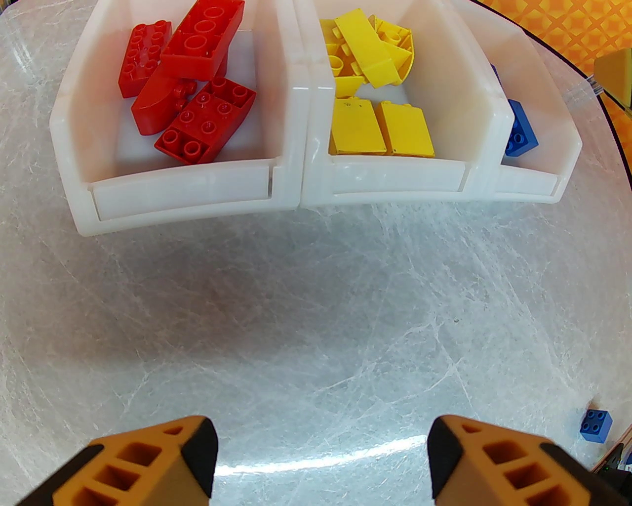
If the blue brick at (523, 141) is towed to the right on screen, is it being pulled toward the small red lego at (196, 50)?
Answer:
no
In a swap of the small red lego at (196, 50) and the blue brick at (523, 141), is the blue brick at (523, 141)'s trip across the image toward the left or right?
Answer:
left
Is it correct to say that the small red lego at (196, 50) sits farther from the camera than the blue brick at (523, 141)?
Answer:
no
